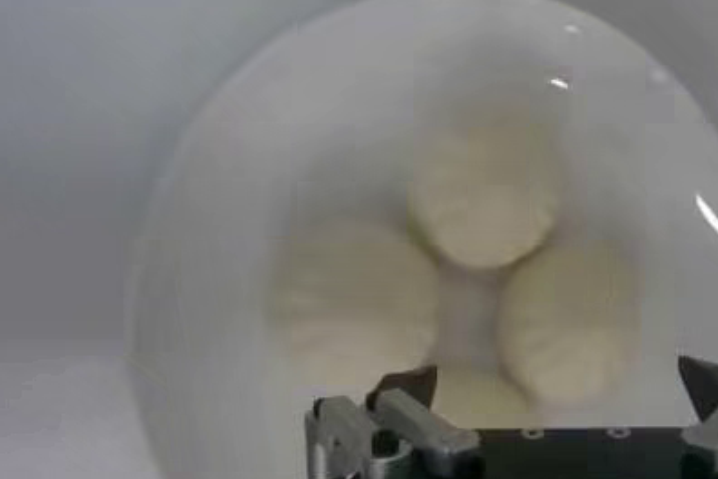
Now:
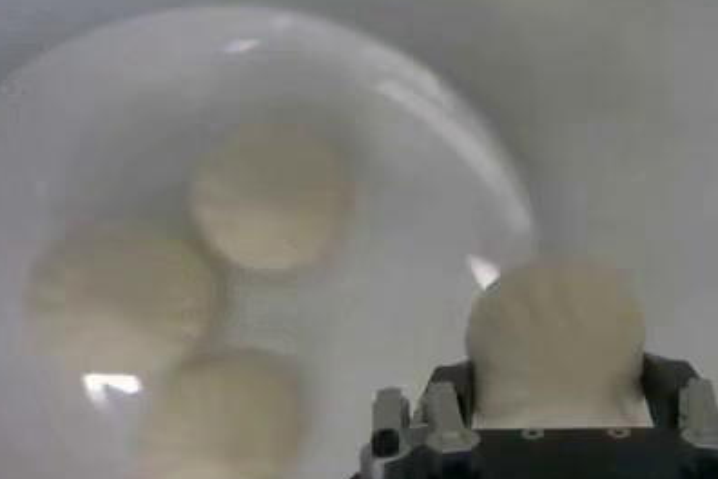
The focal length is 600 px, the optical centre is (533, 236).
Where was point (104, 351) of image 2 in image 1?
[349, 358]
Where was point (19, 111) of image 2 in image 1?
[252, 107]
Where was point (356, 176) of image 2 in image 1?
[567, 162]
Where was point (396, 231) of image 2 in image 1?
[610, 218]
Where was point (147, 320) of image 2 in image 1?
[390, 323]
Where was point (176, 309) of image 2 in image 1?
[415, 310]
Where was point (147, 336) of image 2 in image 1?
[392, 340]
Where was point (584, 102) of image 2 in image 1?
out of view
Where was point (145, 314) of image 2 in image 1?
[387, 317]
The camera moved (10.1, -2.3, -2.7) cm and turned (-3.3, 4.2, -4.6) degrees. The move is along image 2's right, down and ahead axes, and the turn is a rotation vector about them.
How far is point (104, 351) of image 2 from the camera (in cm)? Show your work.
Same point in image 1: (349, 358)
Lens distortion: small
With the camera's turn undone = (349, 358) rotated by (3.3, -4.2, 4.6) degrees = (294, 308)
Parallax in x = 294 − 104 = 190 px
Pixels from centre = 294 − 533 = -239 px
Depth = (focal length × move right − pixels from centre × move ahead) ÷ parallax = (600 × 10.1 − (-239) × (-2.7)) ÷ 190 = (6060 − 645.3) ÷ 190 = 5414.7 ÷ 190 = 28.5 cm
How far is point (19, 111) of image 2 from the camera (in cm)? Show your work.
Same point in image 1: (252, 107)
Lens distortion: too large to triangulate
Depth ≈ 27.1 cm
